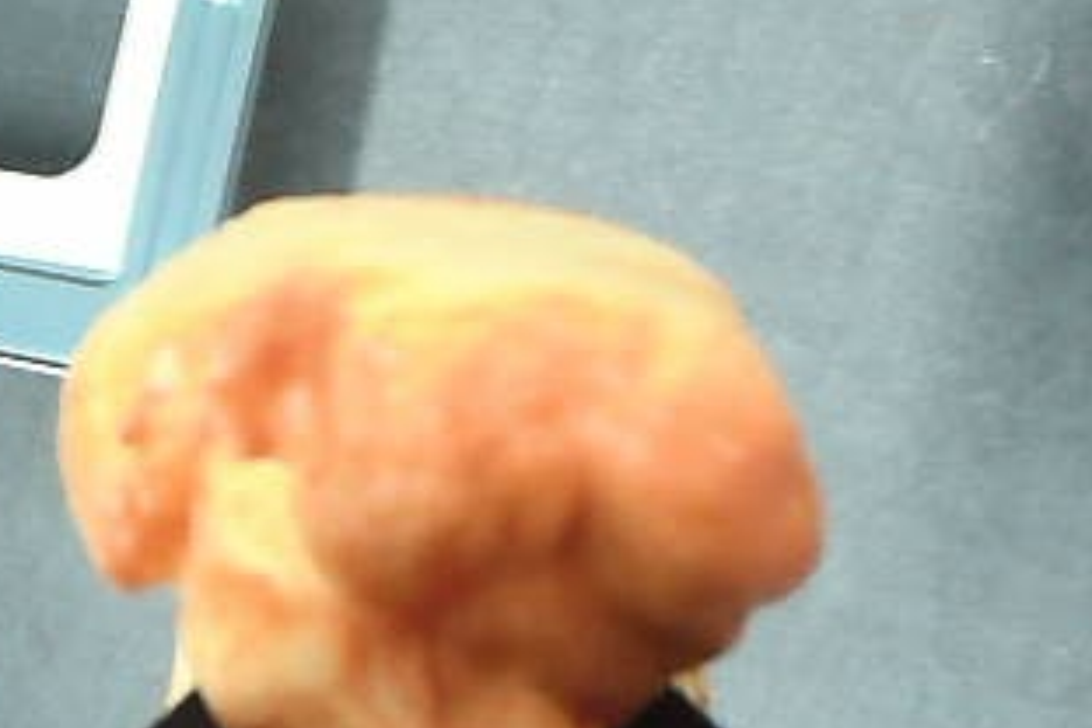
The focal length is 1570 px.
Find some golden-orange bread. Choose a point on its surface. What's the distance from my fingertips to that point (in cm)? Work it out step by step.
Where the fingertips would meet: at (436, 668), depth ≈ 12.3 cm
Golden-orange bread: at (460, 460), depth ≈ 8.6 cm
Forward = object depth - fingertip depth = 8.6 - 12.3 = -3.7 cm
Right of the fingertips ≈ 0.1 cm
Down from the fingertips ≈ -2.0 cm
Distance = sqrt(forward^2 + right^2 + down^2) = sqrt((-3.7)^2 + 0.1^2 + (-2.0)^2) = 4.2 cm
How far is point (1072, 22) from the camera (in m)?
0.322
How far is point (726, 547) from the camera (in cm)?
8.9
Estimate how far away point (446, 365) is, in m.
0.088
